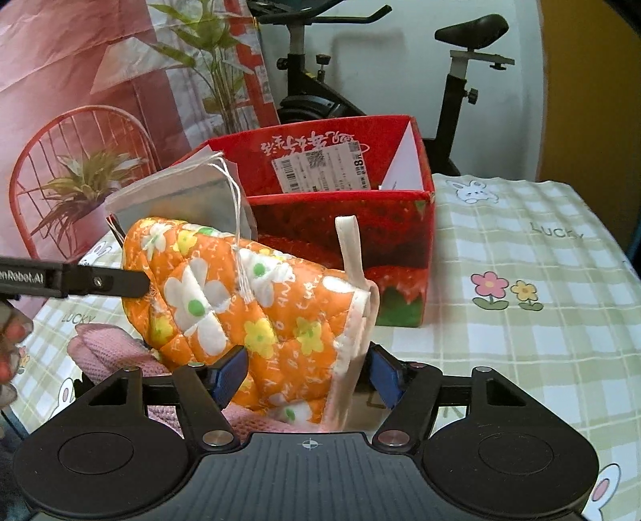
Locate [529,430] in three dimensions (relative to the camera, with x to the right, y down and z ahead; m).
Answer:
(0.051, 0.034, 0.047)

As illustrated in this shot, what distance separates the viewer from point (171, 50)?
0.590m

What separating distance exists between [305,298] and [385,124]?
30.1 cm

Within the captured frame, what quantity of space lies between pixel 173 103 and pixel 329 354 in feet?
2.754

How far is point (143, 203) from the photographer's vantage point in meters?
0.202

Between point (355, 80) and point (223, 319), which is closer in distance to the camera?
point (223, 319)

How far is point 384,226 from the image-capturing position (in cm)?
18.8

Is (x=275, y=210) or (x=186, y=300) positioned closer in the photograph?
(x=186, y=300)

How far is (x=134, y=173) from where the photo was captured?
64.8 centimetres

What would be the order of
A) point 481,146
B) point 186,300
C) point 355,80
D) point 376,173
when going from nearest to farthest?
point 186,300 < point 376,173 < point 481,146 < point 355,80

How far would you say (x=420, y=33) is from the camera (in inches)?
32.51

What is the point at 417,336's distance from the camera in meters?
0.242

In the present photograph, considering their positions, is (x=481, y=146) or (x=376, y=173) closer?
(x=376, y=173)

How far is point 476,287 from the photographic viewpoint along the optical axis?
0.266 meters

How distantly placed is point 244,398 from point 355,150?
1.093ft

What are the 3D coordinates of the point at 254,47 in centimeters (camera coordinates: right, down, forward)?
(-18.3, -81.8, 80.8)

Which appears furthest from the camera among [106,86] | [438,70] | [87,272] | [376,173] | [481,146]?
[481,146]

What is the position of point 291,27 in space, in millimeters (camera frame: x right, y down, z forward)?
(-57, -932, 813)

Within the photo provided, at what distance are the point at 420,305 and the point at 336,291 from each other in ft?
0.399

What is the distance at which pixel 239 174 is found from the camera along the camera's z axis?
1.451ft

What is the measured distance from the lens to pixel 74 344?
212 mm

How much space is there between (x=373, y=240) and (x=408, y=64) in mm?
1196

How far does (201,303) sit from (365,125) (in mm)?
306
